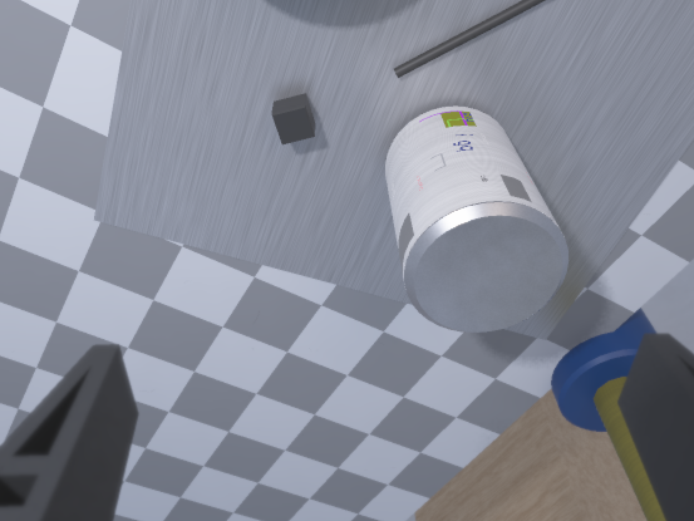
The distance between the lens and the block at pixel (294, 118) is 32.7 cm.
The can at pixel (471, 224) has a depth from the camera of 26.1 cm.
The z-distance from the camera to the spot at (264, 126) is 34.9 cm.
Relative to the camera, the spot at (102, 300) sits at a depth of 42.2 cm.
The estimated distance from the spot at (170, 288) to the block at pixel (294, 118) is 15.8 cm.
